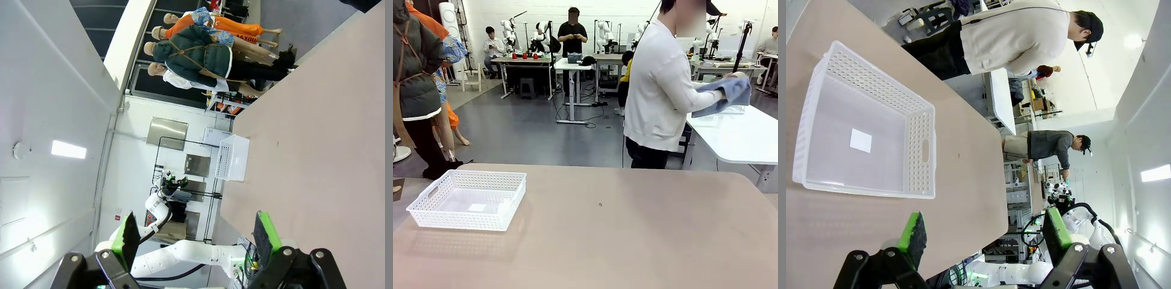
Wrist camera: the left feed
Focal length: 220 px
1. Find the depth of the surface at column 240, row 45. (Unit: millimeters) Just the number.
2216
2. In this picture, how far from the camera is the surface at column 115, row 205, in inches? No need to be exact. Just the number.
158
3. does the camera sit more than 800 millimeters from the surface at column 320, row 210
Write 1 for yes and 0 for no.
0
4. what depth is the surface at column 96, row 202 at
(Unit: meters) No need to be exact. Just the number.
3.78
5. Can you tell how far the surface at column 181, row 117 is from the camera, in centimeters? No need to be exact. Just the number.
438
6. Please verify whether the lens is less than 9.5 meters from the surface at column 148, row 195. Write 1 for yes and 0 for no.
1
